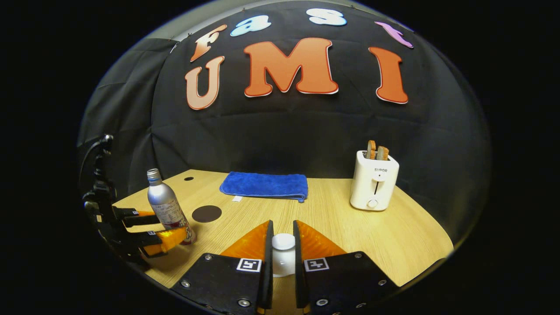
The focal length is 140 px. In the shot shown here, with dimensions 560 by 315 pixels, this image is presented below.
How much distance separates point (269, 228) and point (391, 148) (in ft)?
1.79

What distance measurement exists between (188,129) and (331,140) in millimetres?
726

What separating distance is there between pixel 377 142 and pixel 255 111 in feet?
1.62

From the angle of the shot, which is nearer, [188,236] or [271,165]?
[188,236]

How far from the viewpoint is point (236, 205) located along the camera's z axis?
0.39m

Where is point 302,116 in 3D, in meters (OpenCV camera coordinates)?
(0.076, -0.187, 0.479)

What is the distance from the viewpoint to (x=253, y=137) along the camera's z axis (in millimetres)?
559

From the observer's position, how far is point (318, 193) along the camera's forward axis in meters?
0.46

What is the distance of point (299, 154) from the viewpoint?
0.54 meters

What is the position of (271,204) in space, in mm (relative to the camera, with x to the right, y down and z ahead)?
(-29, 146, 397)

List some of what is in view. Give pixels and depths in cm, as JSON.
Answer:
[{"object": "full blue towel", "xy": [263, 185], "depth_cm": 49.7}, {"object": "dark round coaster", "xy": [207, 213], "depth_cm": 33.1}, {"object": "white toaster", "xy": [373, 185], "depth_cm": 28.8}]

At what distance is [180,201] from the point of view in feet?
1.24

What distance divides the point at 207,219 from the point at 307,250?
321mm

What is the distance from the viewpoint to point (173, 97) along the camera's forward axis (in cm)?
59.9

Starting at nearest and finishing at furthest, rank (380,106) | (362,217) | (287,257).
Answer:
(287,257) < (362,217) < (380,106)

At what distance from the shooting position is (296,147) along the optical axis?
1.749 ft

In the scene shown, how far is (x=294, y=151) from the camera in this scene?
21.28 inches

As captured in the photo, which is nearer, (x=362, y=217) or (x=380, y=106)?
(x=362, y=217)
